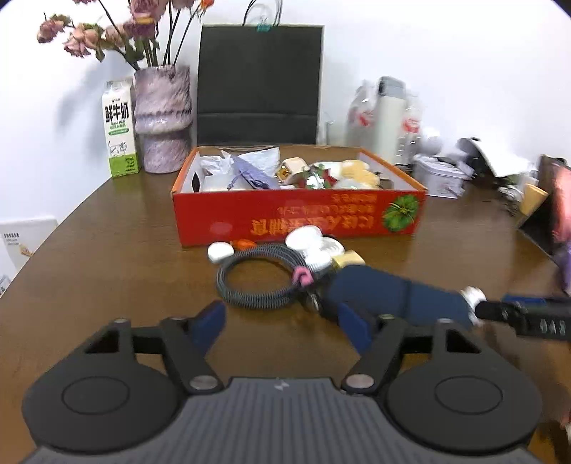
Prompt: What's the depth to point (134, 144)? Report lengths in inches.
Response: Roughly 19.9 inches.

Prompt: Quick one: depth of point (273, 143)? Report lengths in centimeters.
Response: Roughly 53.2 centimeters.

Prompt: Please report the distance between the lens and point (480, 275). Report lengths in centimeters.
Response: Roughly 28.1 centimeters.

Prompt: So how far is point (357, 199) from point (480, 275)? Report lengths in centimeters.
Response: Roughly 20.0 centimeters.

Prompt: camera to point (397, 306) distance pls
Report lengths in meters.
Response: Roughly 0.200 meters.

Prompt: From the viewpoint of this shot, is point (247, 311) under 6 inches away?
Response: No.

